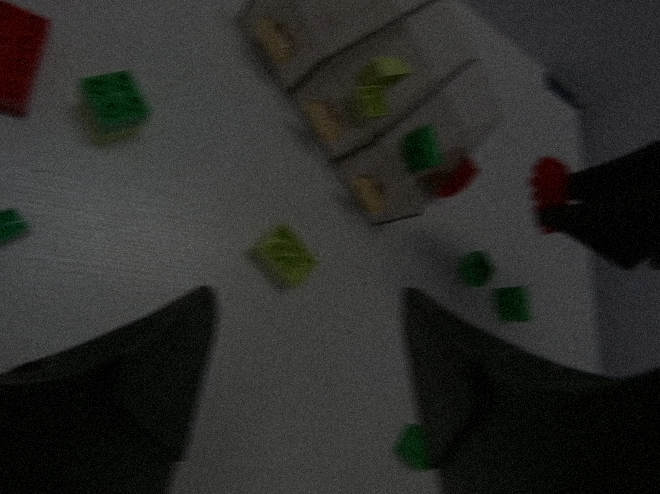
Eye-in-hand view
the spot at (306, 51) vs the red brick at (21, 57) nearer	the red brick at (21, 57)
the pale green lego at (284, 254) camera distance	337 mm
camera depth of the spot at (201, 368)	133 mm
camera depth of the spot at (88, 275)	273 mm
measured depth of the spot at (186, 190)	319 mm
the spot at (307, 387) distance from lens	355 mm
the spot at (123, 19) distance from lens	309 mm
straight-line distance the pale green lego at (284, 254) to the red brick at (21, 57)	218 mm
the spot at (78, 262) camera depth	271 mm
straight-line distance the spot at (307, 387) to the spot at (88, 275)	196 mm
